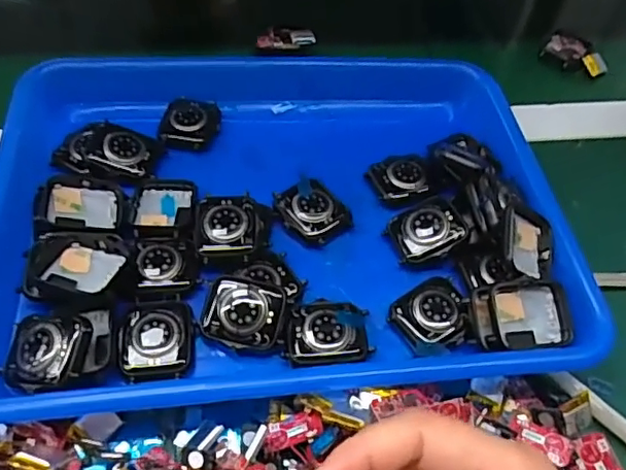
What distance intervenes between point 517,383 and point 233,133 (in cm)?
23.7

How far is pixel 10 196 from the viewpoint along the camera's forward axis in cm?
32.8

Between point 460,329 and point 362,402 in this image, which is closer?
point 362,402

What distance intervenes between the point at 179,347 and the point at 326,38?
7.398 feet

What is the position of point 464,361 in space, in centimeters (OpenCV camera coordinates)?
(7.8, 6.5, 30.2)

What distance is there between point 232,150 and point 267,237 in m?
0.076

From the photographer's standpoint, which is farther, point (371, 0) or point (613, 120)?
point (371, 0)

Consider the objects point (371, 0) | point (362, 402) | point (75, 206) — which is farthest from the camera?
point (371, 0)

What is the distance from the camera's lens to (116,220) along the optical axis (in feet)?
1.100

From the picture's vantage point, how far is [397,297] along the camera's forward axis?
1.064 ft

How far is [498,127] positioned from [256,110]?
0.169 meters

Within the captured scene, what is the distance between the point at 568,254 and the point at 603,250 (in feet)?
0.236

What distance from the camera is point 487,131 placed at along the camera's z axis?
40.6 centimetres

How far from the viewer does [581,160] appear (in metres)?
0.434

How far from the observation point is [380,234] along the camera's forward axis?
0.352 meters

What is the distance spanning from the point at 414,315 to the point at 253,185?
0.127 meters

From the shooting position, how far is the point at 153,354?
29.0 cm

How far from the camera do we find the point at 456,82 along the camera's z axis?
423 mm

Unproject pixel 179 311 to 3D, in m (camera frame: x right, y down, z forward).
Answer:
(-0.070, 0.040, 0.308)

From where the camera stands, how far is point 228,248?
0.321m

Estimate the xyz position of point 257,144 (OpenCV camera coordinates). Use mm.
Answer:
(-37, -61, 393)

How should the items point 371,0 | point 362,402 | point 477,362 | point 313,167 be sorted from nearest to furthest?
point 362,402, point 477,362, point 313,167, point 371,0
